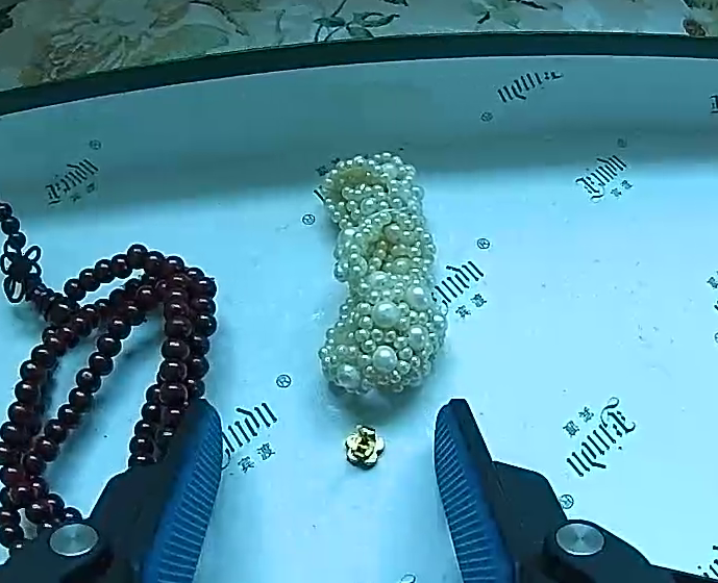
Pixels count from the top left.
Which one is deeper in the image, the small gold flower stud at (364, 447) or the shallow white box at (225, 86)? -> The shallow white box
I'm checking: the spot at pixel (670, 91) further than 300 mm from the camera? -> No
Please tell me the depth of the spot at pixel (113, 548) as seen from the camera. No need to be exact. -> 78 mm
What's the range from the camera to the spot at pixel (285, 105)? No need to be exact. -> 157 mm
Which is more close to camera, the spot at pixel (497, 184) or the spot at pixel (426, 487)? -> The spot at pixel (426, 487)
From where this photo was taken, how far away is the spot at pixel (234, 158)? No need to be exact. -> 166 mm
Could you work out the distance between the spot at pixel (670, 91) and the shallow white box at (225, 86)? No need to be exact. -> 125 mm
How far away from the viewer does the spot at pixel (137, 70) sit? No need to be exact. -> 148 mm
